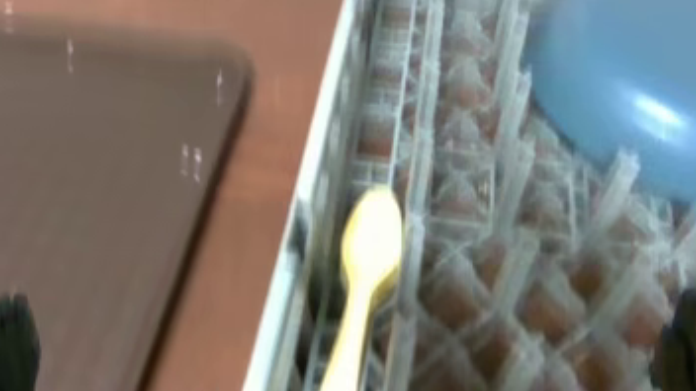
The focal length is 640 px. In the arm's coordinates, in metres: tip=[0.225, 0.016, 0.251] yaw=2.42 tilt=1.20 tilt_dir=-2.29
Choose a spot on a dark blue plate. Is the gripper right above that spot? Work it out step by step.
Dark blue plate: pixel (683, 85)
Spot straight below the gripper: below the picture
Gap right in the picture ≈ 0.183 m
Gap up in the picture ≈ 0.213 m
Picture right, in the arm's axes = (cos(yaw), sin(yaw)) = (cos(2.42), sin(2.42)) = (-0.751, 0.661)
Picture up, in the arm's axes = (-sin(yaw), cos(yaw)) = (-0.661, -0.751)
Move = gap right × picture right + gap up × picture up = 0.183 × (-0.751, 0.661) + 0.213 × (-0.661, -0.751) = (-0.278, -0.039) m
Goal = tip + move = (0.225, 0.016) + (-0.278, -0.039) = (-0.053, -0.023) m
Distance to move = √((-0.278)² + (-0.039)²) = 0.281 m
Lined up (within 0.02 m)? 0.281 ≥ 0.02, so no
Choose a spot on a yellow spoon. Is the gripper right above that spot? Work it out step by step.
Yellow spoon: pixel (356, 312)
Spot straight below the gripper: below the picture
Gap right in the picture ≈ 0.003 m
Gap up in the picture ≈ 0.118 m
Picture right, in the arm's axes = (cos(yaw), sin(yaw)) = (cos(2.42), sin(2.42)) = (-0.751, 0.661)
Picture up, in the arm's axes = (-sin(yaw), cos(yaw)) = (-0.661, -0.751)
Move = gap right × picture right + gap up × picture up = 0.003 × (-0.751, 0.661) + 0.118 × (-0.661, -0.751) = (-0.080, -0.087) m
Goal = tip + move = (0.225, 0.016) + (-0.080, -0.087) = (0.145, -0.071) m
Distance to move = √((-0.080)² + (-0.087)²) = 0.118 m
Lined up (within 0.02 m)? 0.118 ≥ 0.02, so no
